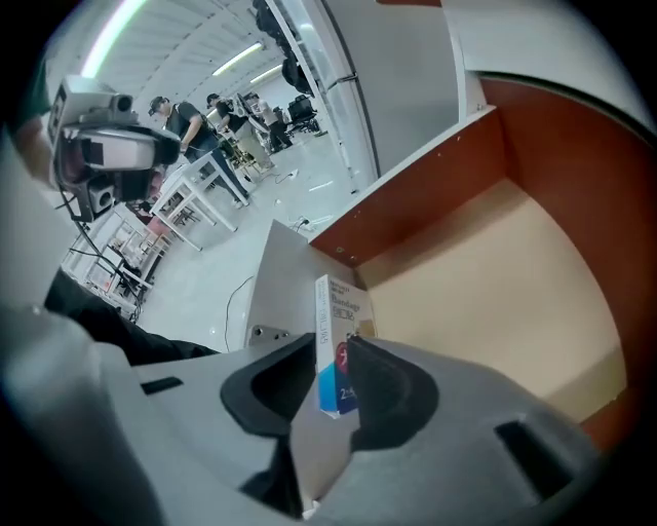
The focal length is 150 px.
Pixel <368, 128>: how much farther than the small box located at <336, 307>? Looks like 23.6 centimeters.
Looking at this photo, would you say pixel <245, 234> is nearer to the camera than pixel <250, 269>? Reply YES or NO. NO
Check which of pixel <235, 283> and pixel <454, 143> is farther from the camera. Pixel <235, 283> is the more distant one.
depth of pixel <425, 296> About 16.8 centimeters from the camera.
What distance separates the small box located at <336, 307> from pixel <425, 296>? Roughly 11.0 centimeters in a straight line.
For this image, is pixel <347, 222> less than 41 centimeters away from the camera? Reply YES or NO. YES
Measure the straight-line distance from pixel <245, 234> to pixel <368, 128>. I get 140.5 centimeters.
